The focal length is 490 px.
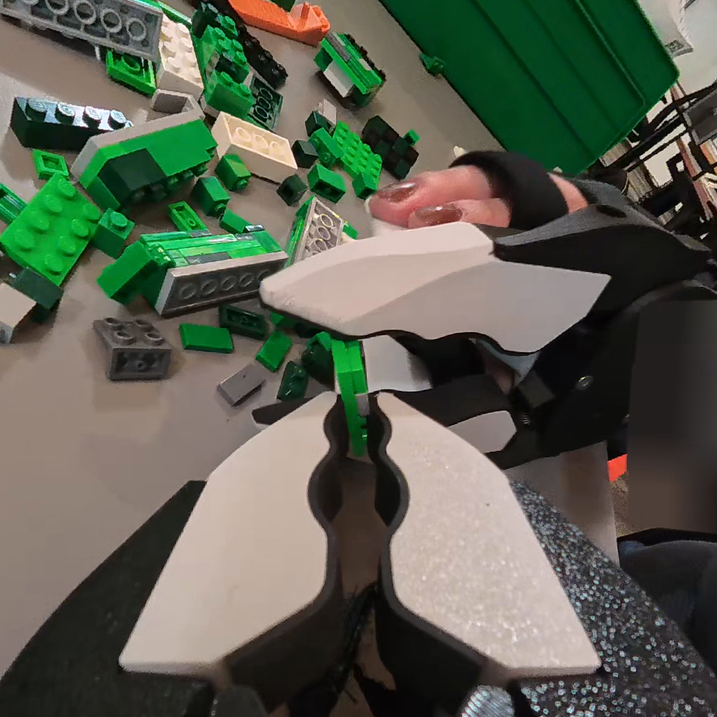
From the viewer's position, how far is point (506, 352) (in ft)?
0.473

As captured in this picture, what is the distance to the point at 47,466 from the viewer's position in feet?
0.369

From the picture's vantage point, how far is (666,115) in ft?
12.246

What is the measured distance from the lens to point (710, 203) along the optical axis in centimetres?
290.7

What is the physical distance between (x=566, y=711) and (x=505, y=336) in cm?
10.0

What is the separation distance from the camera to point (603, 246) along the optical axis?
0.130 metres

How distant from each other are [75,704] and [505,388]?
0.158 m

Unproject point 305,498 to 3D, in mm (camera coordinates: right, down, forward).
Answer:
(-10, 27, 88)

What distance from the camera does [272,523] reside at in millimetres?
82

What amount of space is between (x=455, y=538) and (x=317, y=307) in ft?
0.206

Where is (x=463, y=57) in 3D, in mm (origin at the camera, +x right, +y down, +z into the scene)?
(87, -244, 453)

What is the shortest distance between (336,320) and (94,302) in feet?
0.245

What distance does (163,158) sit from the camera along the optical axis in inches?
6.54

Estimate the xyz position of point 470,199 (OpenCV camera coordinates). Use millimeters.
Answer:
(32, -44, 151)

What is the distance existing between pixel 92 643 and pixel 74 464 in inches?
2.63

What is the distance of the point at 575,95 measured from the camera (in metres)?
0.449

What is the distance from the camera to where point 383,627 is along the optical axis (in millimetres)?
69
